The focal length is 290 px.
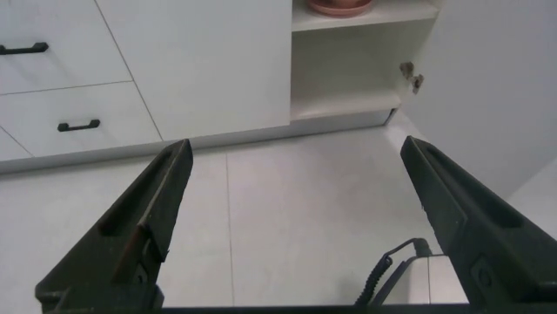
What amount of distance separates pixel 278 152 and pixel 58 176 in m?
0.70

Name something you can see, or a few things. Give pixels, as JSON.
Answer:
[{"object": "coiled cable", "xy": [375, 277]}]

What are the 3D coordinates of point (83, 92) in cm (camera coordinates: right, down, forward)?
(-46.8, -16.7, 68.3)

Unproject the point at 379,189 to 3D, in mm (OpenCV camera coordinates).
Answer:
(317, 85, 869)

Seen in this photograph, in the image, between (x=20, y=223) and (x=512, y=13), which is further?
(x=20, y=223)

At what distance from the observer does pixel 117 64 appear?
643 millimetres

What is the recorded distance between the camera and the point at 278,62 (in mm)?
710

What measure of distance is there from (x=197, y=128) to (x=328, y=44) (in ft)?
2.09

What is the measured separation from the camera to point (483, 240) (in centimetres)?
7.8

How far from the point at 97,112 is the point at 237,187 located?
424 millimetres

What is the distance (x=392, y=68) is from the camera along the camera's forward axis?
0.92 metres

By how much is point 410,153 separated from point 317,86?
0.88 meters

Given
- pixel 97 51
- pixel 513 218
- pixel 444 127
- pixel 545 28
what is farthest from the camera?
pixel 444 127

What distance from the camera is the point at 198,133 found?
2.779ft

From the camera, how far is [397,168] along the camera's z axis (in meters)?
0.92

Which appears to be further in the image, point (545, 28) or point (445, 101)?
point (445, 101)

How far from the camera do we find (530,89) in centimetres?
54.5

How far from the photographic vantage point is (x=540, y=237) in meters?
0.07
